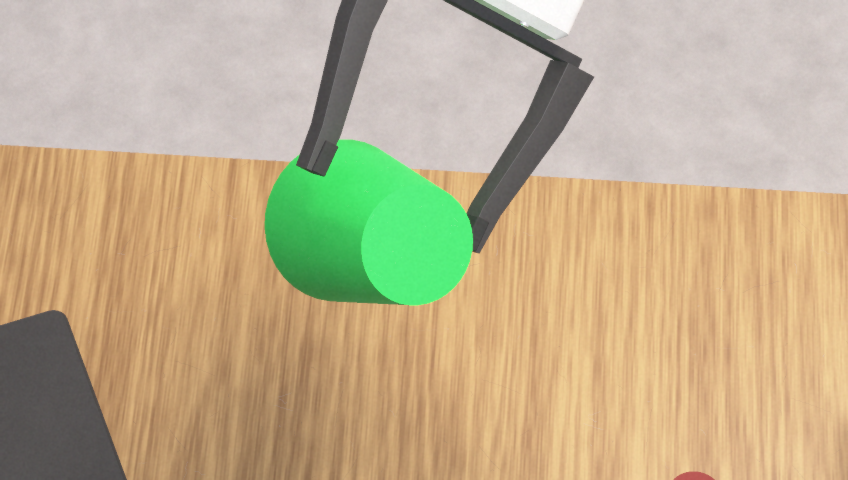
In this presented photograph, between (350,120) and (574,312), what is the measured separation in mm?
1296

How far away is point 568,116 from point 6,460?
45.2 cm

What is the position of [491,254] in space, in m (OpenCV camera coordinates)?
(0.043, 0.009, 1.826)

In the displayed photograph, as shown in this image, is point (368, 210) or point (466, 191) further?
point (466, 191)

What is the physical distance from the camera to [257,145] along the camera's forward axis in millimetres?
3054

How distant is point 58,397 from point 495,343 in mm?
271

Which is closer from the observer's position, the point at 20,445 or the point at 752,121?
the point at 20,445

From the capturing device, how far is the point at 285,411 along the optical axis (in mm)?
1757

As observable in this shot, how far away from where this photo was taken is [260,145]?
10.019 ft

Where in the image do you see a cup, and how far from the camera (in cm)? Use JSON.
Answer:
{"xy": [366, 230], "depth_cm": 139.2}

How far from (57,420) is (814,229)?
49.6cm

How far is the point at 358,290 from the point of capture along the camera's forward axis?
1.420 metres

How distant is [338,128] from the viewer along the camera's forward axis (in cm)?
142.5

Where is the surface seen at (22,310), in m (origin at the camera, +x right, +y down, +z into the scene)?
(-0.251, 0.044, 1.797)

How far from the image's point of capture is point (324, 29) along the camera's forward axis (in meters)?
3.145

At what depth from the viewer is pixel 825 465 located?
68.51 inches

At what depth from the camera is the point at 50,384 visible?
5.749 ft

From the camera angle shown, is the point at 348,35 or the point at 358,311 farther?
the point at 358,311
